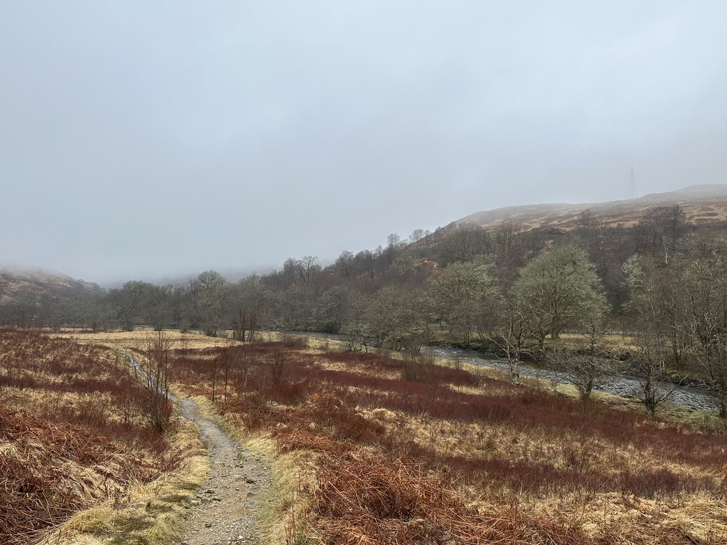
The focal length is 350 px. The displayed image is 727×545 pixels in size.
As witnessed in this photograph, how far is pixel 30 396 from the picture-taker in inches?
513

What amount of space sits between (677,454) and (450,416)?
318 inches

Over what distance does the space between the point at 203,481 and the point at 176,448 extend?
8.28 feet

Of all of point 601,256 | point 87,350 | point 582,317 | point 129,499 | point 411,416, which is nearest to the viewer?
point 129,499

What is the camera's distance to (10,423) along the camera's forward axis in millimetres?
6464

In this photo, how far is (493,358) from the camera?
45.3 m

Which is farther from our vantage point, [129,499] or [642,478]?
[642,478]

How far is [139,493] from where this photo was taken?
622cm

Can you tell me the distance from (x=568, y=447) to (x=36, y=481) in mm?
14934

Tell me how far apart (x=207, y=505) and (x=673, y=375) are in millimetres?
41862

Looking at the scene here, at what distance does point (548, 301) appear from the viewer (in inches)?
1529

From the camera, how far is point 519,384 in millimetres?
27849

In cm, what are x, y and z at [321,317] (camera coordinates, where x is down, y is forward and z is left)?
(959, 7388, 897)

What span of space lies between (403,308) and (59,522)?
142 ft

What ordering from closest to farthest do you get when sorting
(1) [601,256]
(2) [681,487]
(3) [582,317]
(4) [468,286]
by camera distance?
(2) [681,487], (3) [582,317], (4) [468,286], (1) [601,256]

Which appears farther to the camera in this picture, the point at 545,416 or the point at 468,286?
the point at 468,286

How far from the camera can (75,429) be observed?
26.3 ft

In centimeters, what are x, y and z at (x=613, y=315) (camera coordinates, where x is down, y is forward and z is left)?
(660, 5331, -3828)

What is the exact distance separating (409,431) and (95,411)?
11171 mm

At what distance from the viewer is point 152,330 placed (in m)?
61.4

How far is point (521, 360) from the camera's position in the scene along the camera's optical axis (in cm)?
4370

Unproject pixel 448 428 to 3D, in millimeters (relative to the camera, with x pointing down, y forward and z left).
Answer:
(6316, 14101, -3408)
